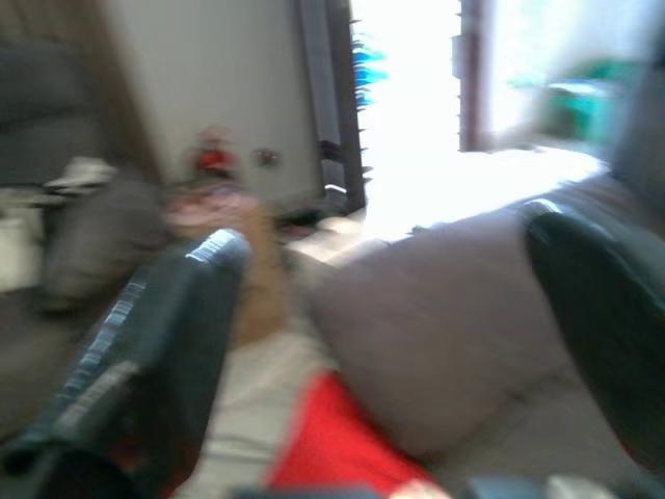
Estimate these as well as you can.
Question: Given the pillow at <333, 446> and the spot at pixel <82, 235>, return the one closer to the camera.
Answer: the pillow at <333, 446>

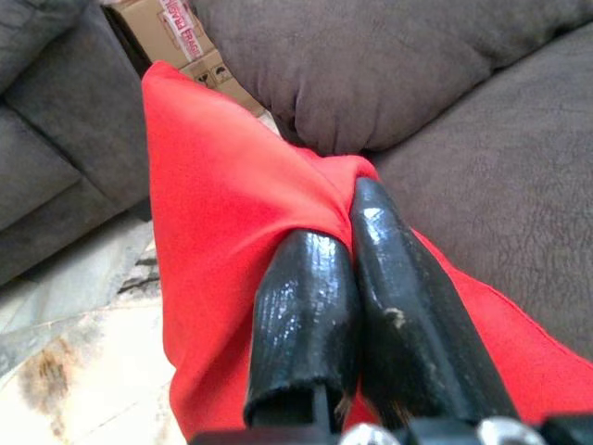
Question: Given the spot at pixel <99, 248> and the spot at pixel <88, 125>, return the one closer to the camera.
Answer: the spot at pixel <88, 125>

